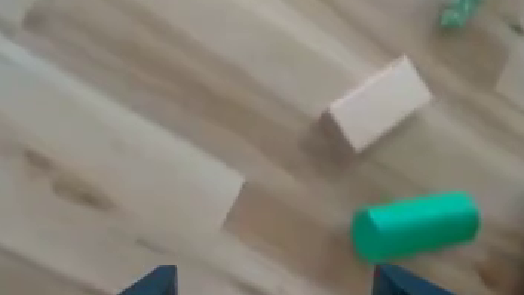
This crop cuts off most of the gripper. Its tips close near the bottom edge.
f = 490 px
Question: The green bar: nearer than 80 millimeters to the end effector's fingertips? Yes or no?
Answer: no

